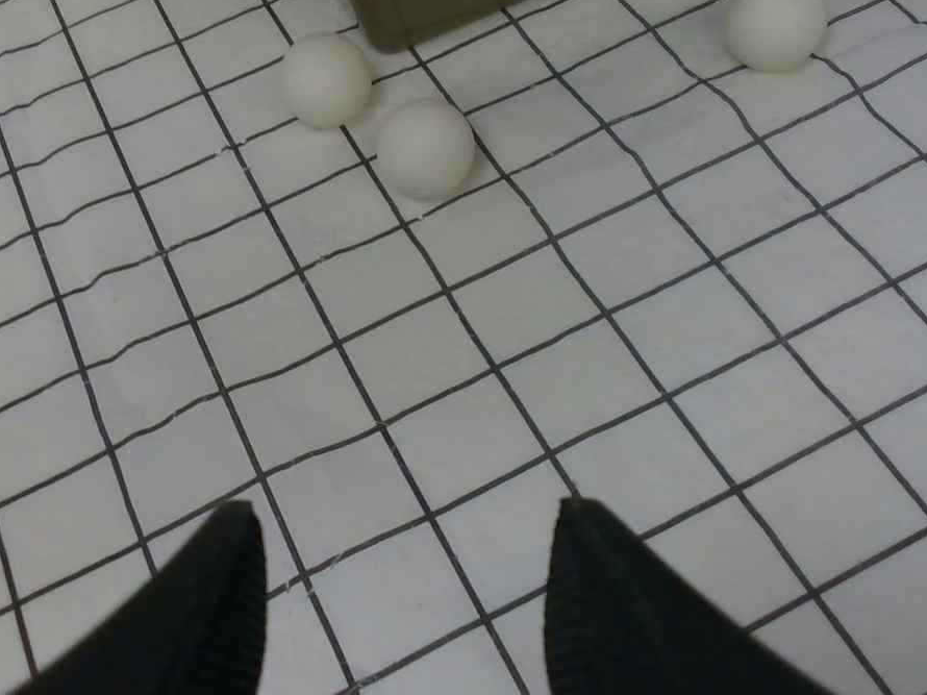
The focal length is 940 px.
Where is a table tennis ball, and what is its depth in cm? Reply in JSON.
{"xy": [776, 10], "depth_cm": 39.3}
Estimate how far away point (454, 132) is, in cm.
37.9
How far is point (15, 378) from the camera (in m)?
0.38
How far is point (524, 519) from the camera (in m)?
0.33
